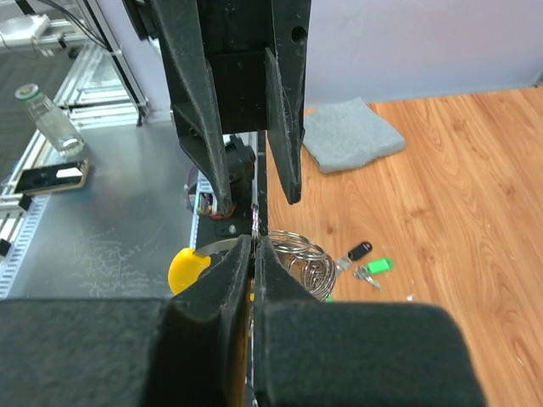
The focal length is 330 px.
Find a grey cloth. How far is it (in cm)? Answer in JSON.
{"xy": [348, 136], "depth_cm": 71.3}
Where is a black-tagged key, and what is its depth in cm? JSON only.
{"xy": [365, 248], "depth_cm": 58.0}
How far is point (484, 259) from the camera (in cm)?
55.0
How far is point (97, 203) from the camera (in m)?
0.705
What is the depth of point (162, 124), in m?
0.837
